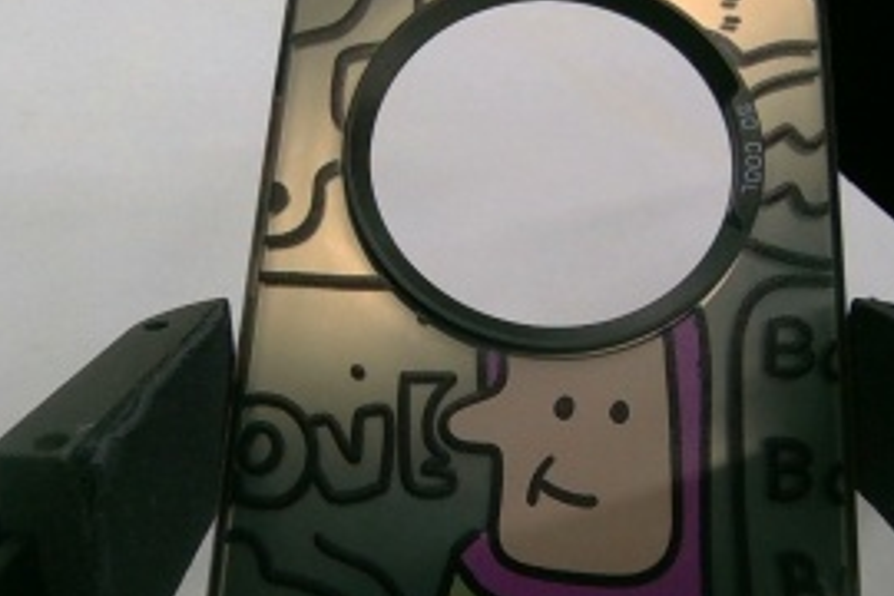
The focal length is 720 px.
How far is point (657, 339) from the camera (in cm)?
8.5
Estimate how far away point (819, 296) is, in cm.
8.7
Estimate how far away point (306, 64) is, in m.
0.10
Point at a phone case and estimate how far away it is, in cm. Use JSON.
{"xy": [534, 538], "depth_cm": 8.1}
